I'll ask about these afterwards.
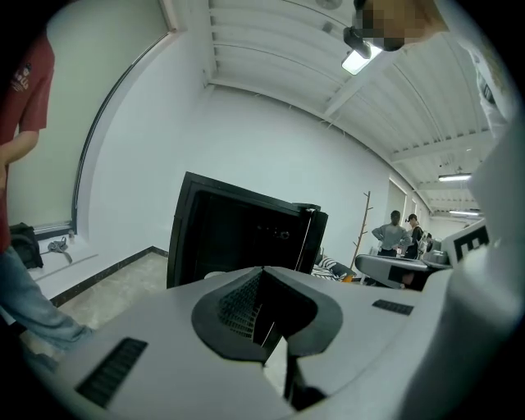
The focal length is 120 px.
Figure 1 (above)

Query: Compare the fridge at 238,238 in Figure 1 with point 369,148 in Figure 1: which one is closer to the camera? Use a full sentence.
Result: In the comparison between the fridge at 238,238 in Figure 1 and point 369,148 in Figure 1, the closer to the camera is the fridge at 238,238 in Figure 1.
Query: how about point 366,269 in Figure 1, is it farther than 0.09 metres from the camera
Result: Yes
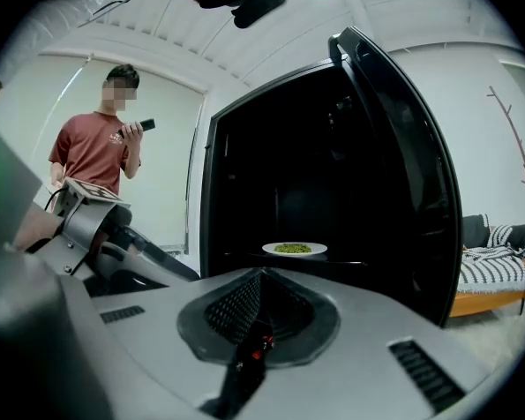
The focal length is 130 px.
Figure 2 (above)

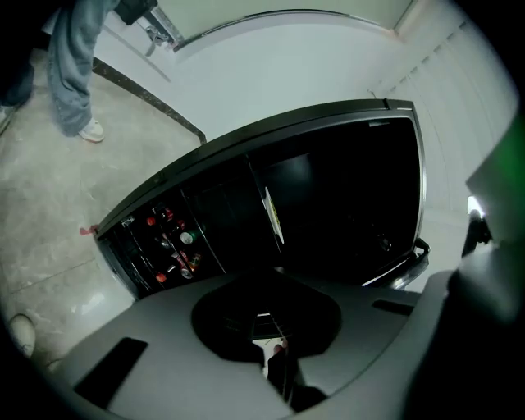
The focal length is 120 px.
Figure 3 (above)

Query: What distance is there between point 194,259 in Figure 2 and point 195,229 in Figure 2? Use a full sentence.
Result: distance from point 194,259 in Figure 2 to point 195,229 in Figure 2 is roughly 0.31 metres
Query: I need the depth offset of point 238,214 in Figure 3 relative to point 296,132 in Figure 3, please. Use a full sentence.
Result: Depth-wise, point 238,214 in Figure 3 exceeds point 296,132 in Figure 3 by 0.34 metres.
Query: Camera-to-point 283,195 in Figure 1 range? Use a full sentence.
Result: The estimated depth of point 283,195 in Figure 1 from the camera is 1.63 metres.
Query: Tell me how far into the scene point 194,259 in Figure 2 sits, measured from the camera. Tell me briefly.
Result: The depth of point 194,259 in Figure 2 is 1.18 metres.
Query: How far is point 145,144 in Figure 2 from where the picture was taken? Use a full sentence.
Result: The distance between the lens and point 145,144 in Figure 2 is 0.99 metres.
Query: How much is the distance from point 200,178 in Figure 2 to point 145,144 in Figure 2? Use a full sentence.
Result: The distance from point 200,178 in Figure 2 to point 145,144 in Figure 2 is 0.71 metres.
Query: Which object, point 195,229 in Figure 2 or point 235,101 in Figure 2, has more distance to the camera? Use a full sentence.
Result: Comparing point 195,229 in Figure 2 with point 235,101 in Figure 2, the object at greater depth is point 195,229 in Figure 2.
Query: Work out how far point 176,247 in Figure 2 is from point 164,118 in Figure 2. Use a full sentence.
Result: The segment joining point 176,247 in Figure 2 and point 164,118 in Figure 2 has a length of 1.44 metres.
